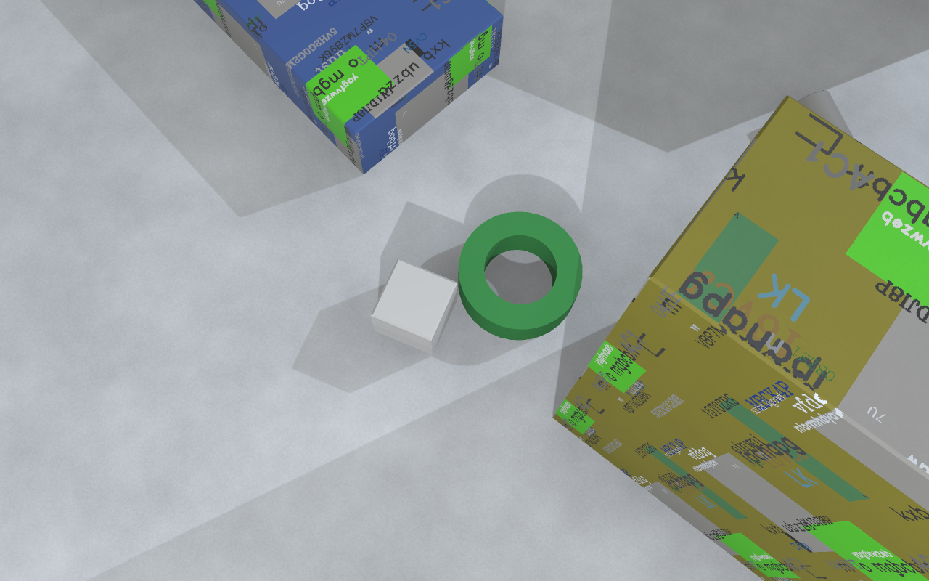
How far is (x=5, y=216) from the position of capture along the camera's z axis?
0.409m

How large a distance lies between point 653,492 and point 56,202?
0.302 metres

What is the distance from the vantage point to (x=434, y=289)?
372 mm

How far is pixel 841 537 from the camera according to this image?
0.831ft

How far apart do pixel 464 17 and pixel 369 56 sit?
0.153ft

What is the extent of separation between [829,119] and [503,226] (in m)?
0.161

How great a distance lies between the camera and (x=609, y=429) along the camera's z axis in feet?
1.092

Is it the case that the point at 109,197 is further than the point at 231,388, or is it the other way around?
the point at 109,197

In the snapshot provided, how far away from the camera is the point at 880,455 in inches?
7.51

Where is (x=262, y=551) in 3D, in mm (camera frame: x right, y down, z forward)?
(-84, 109, 366)

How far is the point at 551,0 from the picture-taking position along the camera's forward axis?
0.448 metres

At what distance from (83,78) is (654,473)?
0.327m

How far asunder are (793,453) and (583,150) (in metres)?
0.228

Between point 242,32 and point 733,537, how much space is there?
30.8 cm

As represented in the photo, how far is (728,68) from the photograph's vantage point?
0.438 m

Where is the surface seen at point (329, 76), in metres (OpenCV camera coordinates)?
(-0.059, -0.094, 0.386)

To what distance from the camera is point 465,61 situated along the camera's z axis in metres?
0.405

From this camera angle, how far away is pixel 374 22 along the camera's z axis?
0.395 m

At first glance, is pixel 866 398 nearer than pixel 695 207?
Yes

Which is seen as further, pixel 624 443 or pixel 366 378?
pixel 366 378

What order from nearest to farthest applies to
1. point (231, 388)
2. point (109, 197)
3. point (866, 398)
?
1. point (866, 398)
2. point (231, 388)
3. point (109, 197)

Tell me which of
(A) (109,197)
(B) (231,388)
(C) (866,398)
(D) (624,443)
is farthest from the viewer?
(A) (109,197)

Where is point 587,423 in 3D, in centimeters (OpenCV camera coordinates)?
(4.9, 5.3, 34.8)
